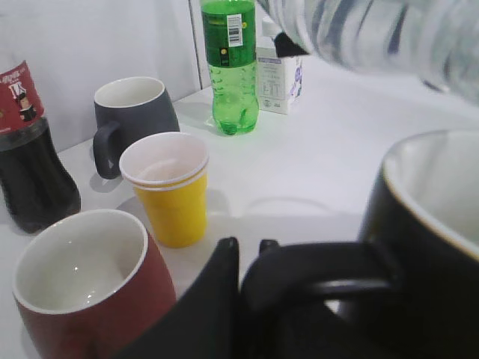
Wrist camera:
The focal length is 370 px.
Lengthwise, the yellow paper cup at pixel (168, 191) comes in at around 0.10 m.
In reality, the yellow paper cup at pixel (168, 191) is 0.06 m wide.
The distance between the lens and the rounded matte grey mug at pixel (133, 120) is 0.38 m.
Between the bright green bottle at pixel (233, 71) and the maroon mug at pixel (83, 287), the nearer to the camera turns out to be the maroon mug.
